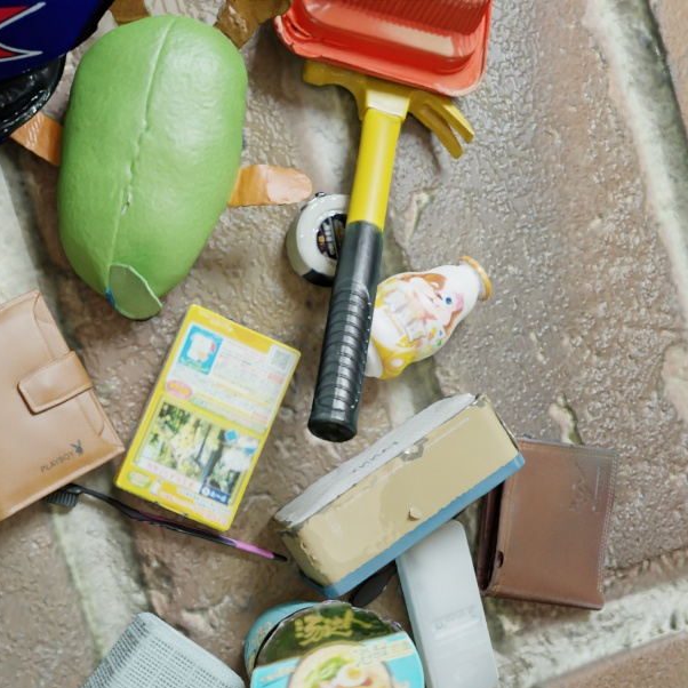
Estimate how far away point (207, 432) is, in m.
0.728
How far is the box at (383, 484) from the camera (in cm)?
73.5
